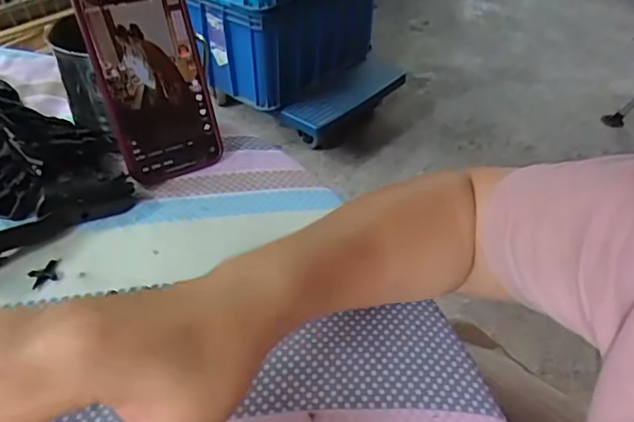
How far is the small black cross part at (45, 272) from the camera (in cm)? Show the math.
Endpoints: (27, 274), (60, 262)
Real span ≈ 2.2 cm
Apparent span = sqrt((60 - 27)^2 + (274 - 262)^2) = 35 px
Focal length ≈ 550 px
Depth = focal length * real span / apparent span = 550 * 2.2 / 35 = 34.6 cm
